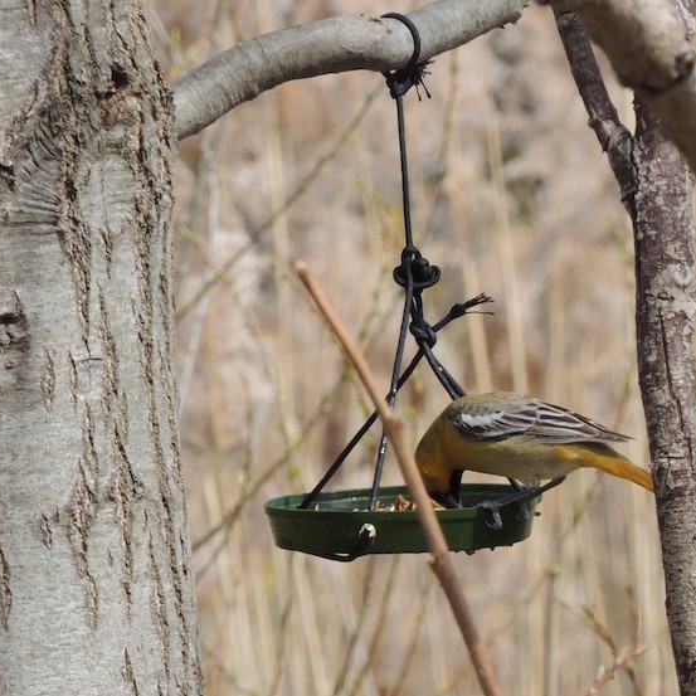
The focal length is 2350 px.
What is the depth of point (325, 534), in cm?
122.0
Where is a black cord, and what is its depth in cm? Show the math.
Location: (410, 285)
Endpoints: (374, 506), (419, 30)
Size in the image = √((419 - 374)² + (506 - 30)²) = 478 px
Real size ≈ 27.3 cm
Distance from the camera = focal length × real size / size in the image = 2350 × 27.3 / 478 = 134.2 cm
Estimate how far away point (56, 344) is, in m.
1.067
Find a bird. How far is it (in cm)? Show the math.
Location: (516, 447)
Endpoints: (415, 447), (648, 471)
Size in the image = √((648 - 415)² + (471 - 447)²) = 234 px
Real size ≈ 16.5 cm
Distance from the camera = focal length × real size / size in the image = 2350 × 16.5 / 234 = 165.7 cm
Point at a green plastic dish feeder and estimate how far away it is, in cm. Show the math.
Location: (388, 529)
Endpoints: (269, 526), (529, 520)
Size in the image = √((529 - 269)² + (526 - 520)²) = 260 px
Real size ≈ 13.6 cm
Distance from the camera = focal length × real size / size in the image = 2350 × 13.6 / 260 = 122.9 cm
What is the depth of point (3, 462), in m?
1.060
